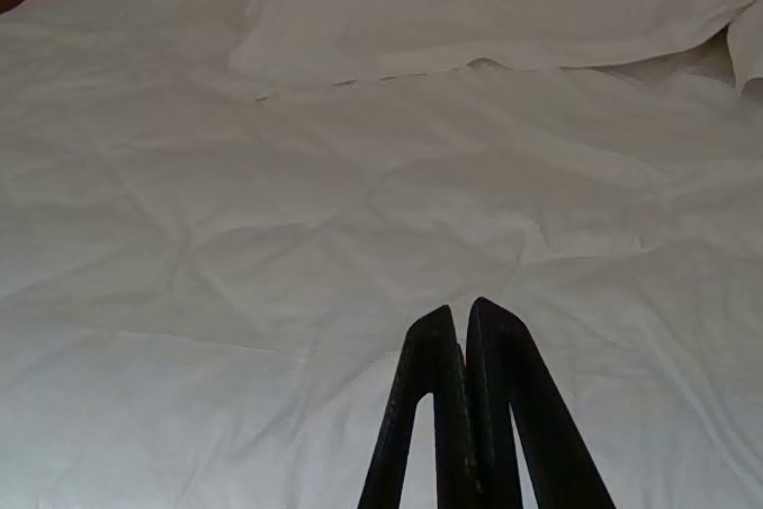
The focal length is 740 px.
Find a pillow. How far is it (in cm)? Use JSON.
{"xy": [368, 11], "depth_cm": 91.0}
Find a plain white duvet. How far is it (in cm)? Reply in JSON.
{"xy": [48, 310], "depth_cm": 61.4}
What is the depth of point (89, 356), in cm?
57.5
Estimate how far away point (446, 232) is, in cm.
68.0
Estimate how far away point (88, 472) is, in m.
0.514
